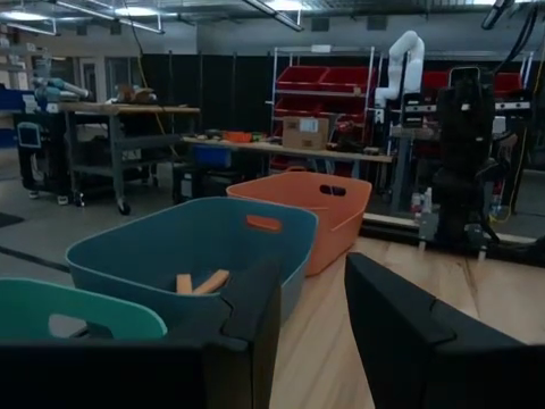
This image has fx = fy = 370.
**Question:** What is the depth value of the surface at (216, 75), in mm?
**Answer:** 4599 millimetres

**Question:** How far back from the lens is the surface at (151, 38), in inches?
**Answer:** 210.0 inches

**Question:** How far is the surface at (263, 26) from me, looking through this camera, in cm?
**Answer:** 529.5 centimetres

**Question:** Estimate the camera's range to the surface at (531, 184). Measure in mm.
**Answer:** 4921 millimetres

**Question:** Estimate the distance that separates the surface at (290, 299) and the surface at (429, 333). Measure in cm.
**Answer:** 37.2 centimetres

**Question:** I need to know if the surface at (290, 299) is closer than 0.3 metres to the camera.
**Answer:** no

